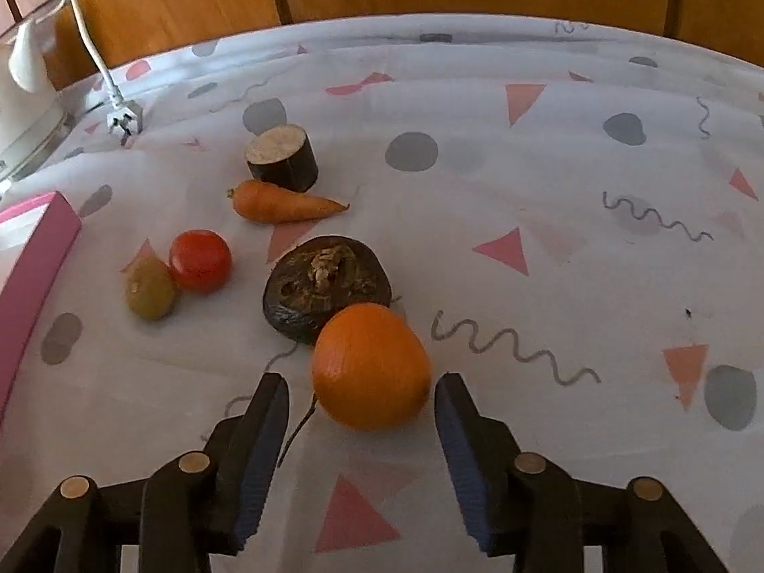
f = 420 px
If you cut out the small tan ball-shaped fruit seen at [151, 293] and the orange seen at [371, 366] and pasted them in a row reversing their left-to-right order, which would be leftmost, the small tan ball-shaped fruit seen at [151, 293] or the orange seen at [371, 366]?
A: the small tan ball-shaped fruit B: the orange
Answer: B
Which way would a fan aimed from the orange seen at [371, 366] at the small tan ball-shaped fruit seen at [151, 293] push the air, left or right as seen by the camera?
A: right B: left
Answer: B
